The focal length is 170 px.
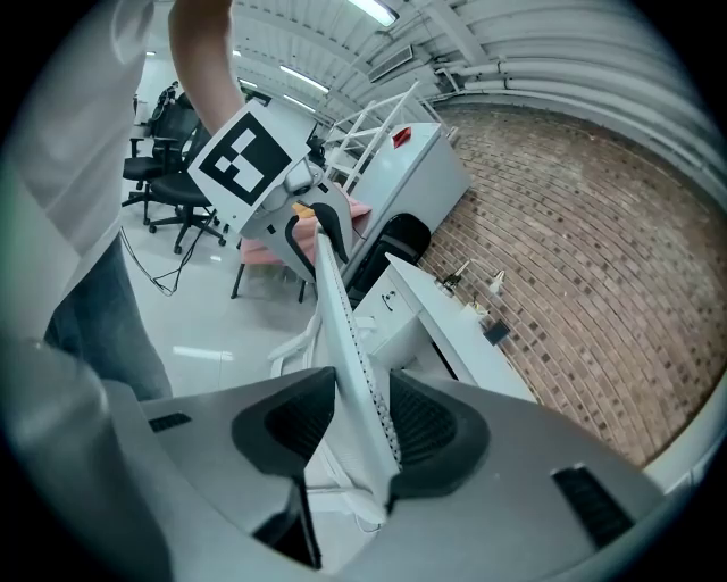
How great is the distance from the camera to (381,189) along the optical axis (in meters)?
1.008

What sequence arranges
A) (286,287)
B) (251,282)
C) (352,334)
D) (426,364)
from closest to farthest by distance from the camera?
(352,334), (426,364), (251,282), (286,287)

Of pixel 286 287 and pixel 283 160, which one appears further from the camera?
pixel 286 287

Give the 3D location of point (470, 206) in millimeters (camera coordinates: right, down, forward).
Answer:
(810, -611, 1118)

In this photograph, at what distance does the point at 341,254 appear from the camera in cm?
21.7

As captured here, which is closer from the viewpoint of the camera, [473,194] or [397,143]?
[397,143]

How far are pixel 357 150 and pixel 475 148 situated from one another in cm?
147.2

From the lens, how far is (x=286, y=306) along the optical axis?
1185 millimetres

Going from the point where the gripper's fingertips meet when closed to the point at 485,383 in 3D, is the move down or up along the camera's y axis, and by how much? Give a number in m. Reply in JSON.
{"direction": "down", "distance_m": 0.249}

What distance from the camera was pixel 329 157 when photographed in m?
1.915

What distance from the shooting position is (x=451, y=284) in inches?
37.43

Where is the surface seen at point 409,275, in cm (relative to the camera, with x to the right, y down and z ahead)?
(21.7, -5.3, 81.0)

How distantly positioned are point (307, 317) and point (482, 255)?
51.20 inches

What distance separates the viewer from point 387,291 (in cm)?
86.6

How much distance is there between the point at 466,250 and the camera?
3.626 feet

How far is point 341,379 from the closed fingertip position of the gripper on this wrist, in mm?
11

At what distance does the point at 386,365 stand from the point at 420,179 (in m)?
1.188

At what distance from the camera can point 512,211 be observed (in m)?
0.869

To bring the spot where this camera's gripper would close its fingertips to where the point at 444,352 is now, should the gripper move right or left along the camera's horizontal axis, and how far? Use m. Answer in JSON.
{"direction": "right", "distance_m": 0.295}

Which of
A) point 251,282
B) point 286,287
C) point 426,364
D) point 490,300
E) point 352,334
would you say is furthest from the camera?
point 286,287

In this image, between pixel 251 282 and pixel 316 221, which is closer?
pixel 316 221

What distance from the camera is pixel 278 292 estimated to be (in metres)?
1.230

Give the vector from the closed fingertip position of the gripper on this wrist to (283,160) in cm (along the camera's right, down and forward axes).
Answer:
(-5.7, -15.3, 0.4)

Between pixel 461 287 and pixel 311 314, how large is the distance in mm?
1099

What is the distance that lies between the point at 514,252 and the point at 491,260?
0.152 meters

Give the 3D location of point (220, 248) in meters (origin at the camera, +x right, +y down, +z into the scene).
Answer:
(-1.183, -0.316, 1.162)

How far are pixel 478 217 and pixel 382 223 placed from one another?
2.366ft
